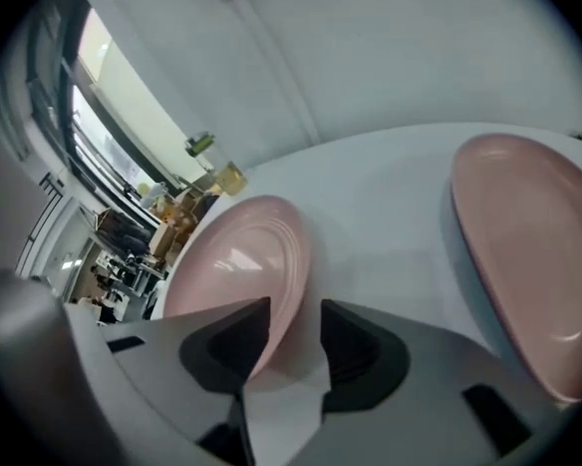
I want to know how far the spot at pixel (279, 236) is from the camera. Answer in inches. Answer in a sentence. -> From the lens, the spot at pixel (279, 236) is about 7.5 in away.
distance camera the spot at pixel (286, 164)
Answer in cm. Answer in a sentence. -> In camera coordinates, the spot at pixel (286, 164) has a depth of 35.0 cm.
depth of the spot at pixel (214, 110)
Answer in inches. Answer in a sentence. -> Seen from the camera, the spot at pixel (214, 110) lies at a depth of 12.8 in.
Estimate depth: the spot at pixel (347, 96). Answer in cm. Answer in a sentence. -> The distance from the camera to the spot at pixel (347, 96) is 25.7 cm.
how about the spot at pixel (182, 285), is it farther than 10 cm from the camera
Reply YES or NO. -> YES
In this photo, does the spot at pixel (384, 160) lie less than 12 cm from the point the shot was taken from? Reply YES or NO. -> NO
